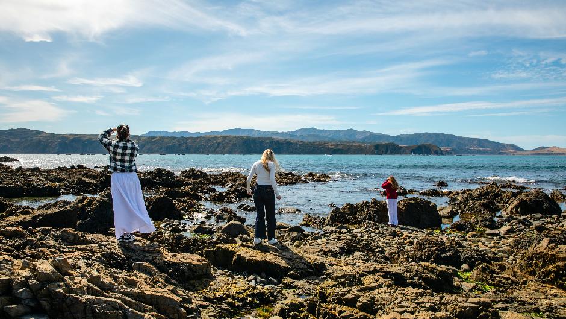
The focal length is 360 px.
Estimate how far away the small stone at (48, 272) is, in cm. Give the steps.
Endpoints: (39, 262), (57, 281)
Physical span ≈ 35.2 cm
Apparent span = √((57 - 39)² + (281 - 262)²) = 26 px
Depth = focal length · physical span / apparent span = 360 · 35.2 / 26 = 487.4 cm
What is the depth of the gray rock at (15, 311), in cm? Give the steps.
Endpoints: (4, 312), (31, 310)
Physical span ≈ 32.8 cm
Apparent span = √((31 - 4)² + (312 - 310)²) = 27 px
Depth = focal length · physical span / apparent span = 360 · 32.8 / 27 = 437.3 cm
